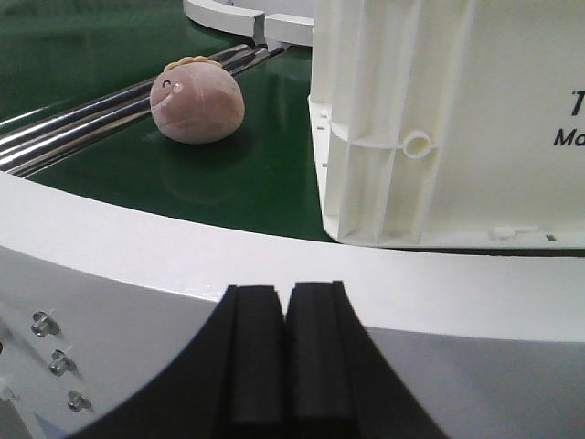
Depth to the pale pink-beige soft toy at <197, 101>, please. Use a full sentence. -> Seen from the camera, the pale pink-beige soft toy at <197, 101> lies at a depth of 408 mm.
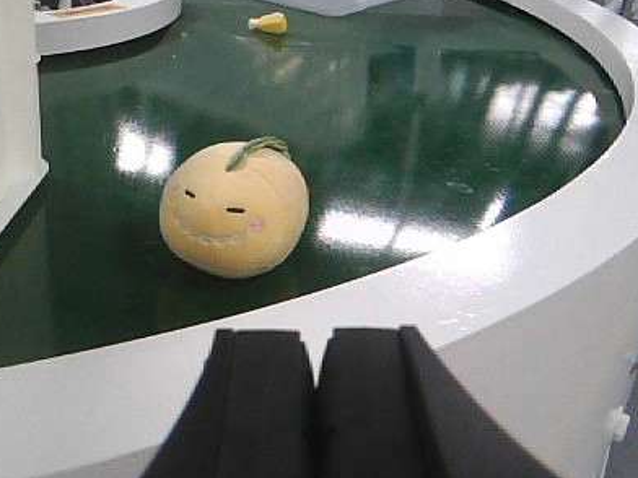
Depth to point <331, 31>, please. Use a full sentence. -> Seen from the camera, point <331, 31> lies at a depth of 998 mm.
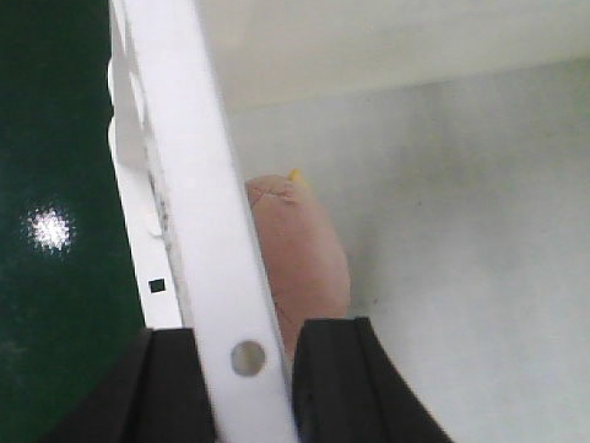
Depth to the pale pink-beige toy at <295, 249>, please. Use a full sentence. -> Seen from the camera, the pale pink-beige toy at <295, 249> lies at a depth of 293 mm.
